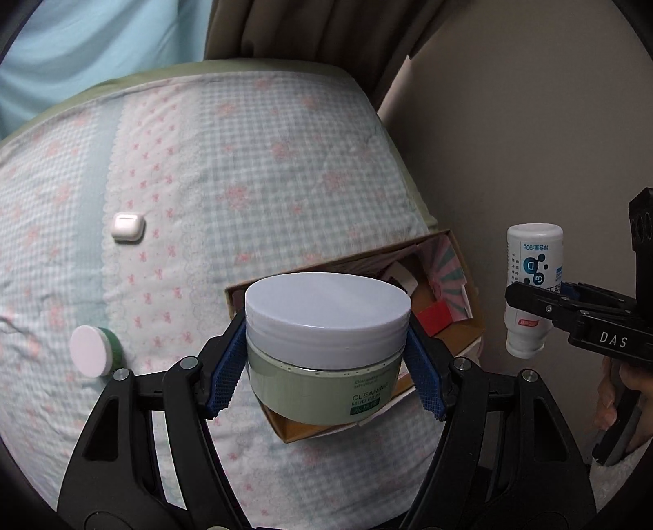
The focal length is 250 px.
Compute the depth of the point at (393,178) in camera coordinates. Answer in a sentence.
The point at (393,178) has a depth from the camera of 47.1 cm.
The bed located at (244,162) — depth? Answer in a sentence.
The bed located at (244,162) is at a depth of 38.7 cm.
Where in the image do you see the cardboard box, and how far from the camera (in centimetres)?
(461,338), 31.2 cm
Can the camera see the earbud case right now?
Yes.
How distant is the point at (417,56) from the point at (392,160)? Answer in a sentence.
Between the point at (392,160) and the point at (417,56), the distance is 41.6 cm.
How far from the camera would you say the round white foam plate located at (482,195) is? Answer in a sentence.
I don't see the round white foam plate anywhere in the frame.
